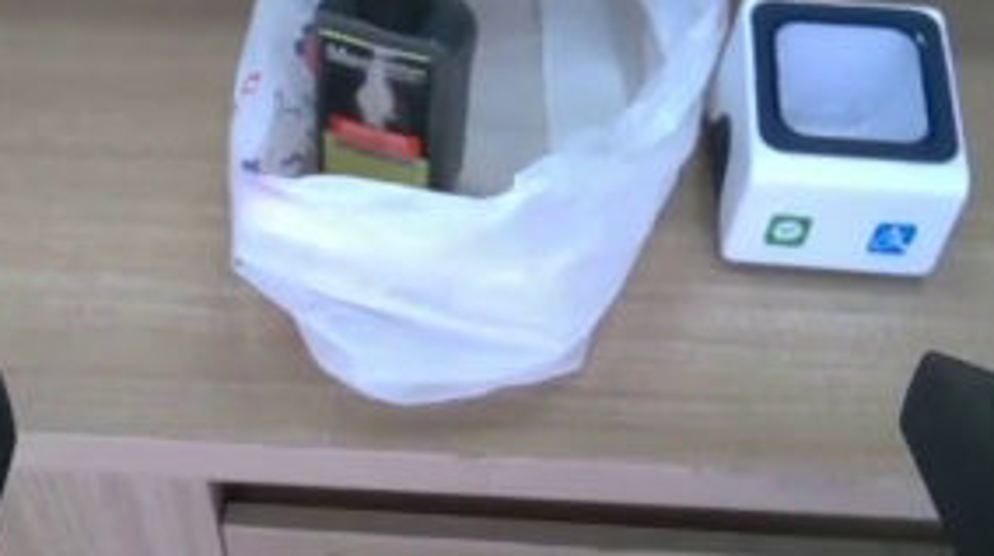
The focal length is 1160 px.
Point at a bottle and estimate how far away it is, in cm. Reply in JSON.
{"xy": [397, 29], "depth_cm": 46.8}
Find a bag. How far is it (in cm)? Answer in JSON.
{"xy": [442, 291], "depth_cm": 44.2}
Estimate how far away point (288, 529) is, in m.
0.571
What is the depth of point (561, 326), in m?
0.462
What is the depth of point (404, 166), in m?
0.522
